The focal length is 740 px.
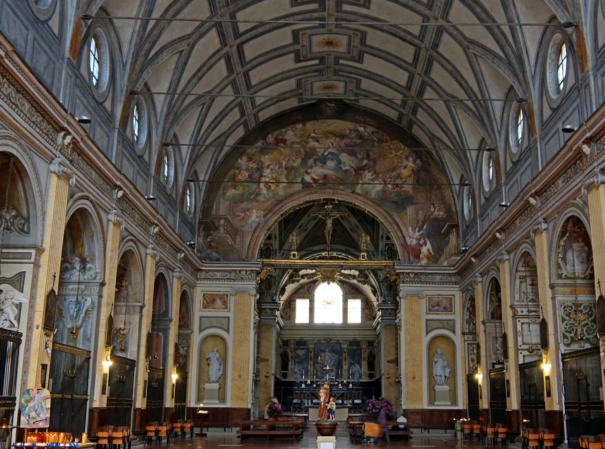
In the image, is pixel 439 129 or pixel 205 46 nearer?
pixel 205 46

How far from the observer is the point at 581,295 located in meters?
19.4

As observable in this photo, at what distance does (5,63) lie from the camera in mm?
13933

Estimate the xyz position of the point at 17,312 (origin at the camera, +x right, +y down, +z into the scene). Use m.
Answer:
(-5.86, 1.82, 15.61)

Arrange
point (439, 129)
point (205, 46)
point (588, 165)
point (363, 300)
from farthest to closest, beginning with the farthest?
point (363, 300) > point (439, 129) > point (205, 46) > point (588, 165)

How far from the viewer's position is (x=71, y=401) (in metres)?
18.3

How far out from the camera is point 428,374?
31555 millimetres

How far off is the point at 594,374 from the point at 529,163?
7.28 metres

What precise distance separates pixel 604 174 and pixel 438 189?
655 inches

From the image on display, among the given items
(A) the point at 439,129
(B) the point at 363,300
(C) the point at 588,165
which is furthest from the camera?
(B) the point at 363,300

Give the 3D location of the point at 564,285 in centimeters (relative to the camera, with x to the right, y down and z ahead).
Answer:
(700, 163, 1944)

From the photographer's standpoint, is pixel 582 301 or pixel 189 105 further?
pixel 189 105

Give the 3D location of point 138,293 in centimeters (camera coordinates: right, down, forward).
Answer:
(-530, 222, 2429)

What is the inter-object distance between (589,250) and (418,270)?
12.9 meters

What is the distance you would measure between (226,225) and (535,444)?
60.1ft

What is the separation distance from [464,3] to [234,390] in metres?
18.3

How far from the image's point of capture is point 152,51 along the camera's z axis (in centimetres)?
2247

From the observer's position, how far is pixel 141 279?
2438cm

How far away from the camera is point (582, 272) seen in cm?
1947

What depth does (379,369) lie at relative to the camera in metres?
50.9

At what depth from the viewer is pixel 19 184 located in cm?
1585

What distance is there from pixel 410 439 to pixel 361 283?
1103 inches

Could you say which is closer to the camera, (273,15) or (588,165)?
(588,165)
